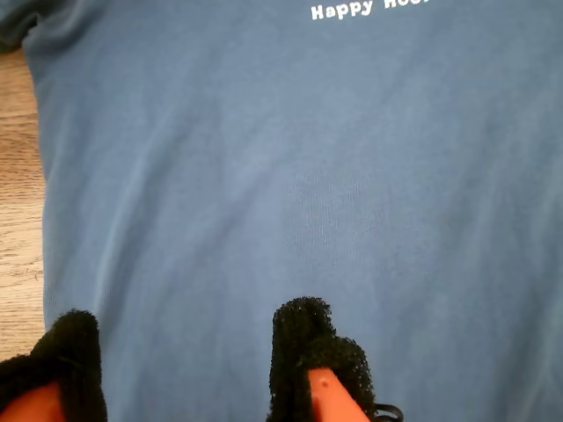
point x=40, y=18 z distance from camera (cm): 21.8
point x=540, y=295 distance to camera (cm): 17.3
measured depth of point x=135, y=177 (cm): 20.5
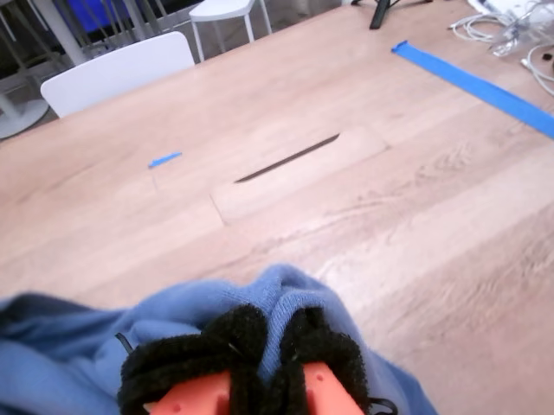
point x=511, y=104 z distance from camera (cm): 50.3
point x=136, y=242 distance to camera (cm): 48.8
measured depth of point x=18, y=169 (cm): 71.1
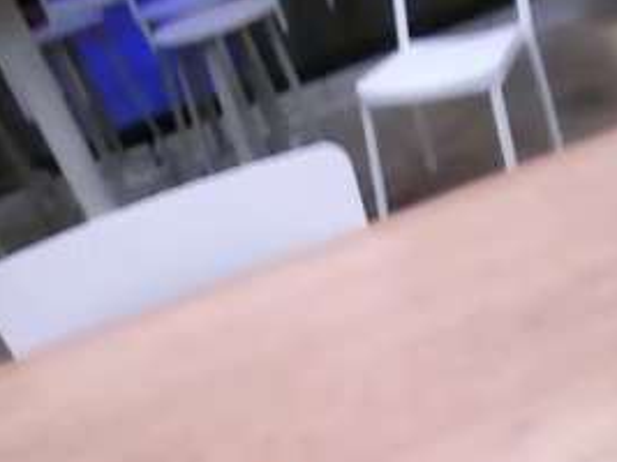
point x=608, y=347 z distance from camera (cm): 58.5
point x=49, y=299 distance to camera (cm): 93.9
measured depth of point x=611, y=386 (cm): 54.7
